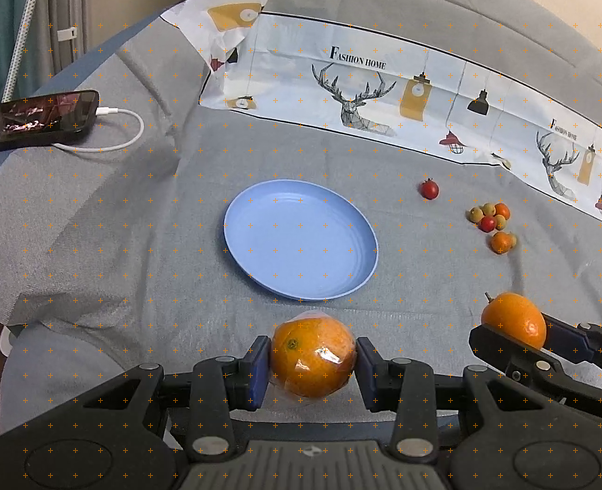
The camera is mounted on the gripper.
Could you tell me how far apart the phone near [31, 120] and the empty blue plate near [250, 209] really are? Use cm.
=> around 29.2 centimetres
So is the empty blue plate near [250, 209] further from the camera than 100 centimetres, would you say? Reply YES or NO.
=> NO
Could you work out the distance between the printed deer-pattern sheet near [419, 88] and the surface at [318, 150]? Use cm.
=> around 32.6 centimetres
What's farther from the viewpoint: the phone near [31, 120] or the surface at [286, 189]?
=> the surface at [286, 189]
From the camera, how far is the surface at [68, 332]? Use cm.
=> around 23.5 centimetres
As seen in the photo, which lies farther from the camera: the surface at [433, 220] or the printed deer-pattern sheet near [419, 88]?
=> the printed deer-pattern sheet near [419, 88]
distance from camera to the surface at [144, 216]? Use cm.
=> around 37.8 centimetres
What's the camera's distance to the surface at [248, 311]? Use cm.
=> around 36.5 centimetres
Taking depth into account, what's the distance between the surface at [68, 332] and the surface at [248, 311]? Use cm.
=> around 18.9 centimetres
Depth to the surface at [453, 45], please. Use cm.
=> around 63.4 centimetres
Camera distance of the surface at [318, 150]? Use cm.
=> around 59.5 centimetres
